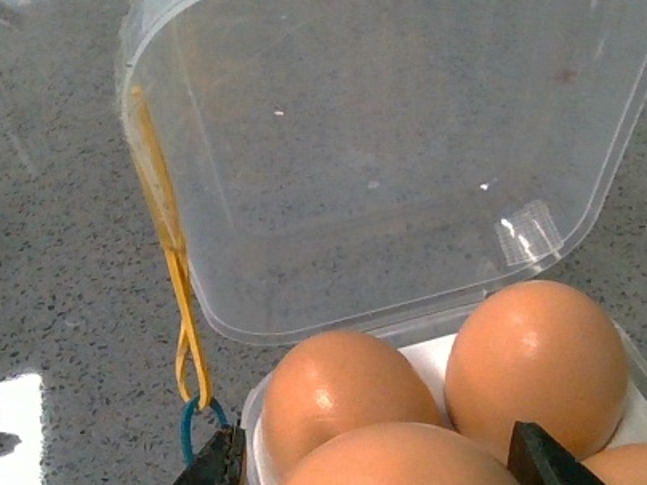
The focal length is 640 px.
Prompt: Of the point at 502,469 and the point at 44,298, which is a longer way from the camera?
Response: The point at 44,298

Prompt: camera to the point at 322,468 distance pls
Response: Approximately 7.8 cm

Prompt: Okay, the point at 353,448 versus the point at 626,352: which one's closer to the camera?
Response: The point at 353,448

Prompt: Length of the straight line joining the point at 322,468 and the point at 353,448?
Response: Approximately 0.5 cm

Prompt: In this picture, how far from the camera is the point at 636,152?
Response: Approximately 28.7 cm

